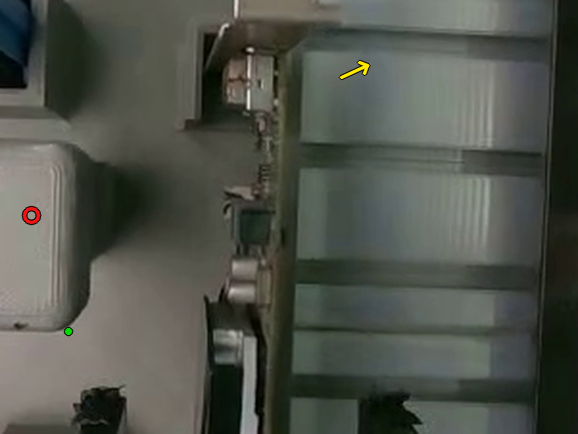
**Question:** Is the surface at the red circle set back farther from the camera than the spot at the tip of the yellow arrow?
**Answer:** no

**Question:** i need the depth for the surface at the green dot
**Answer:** 24.7cm

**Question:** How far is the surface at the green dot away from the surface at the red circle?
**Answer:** 14.9cm

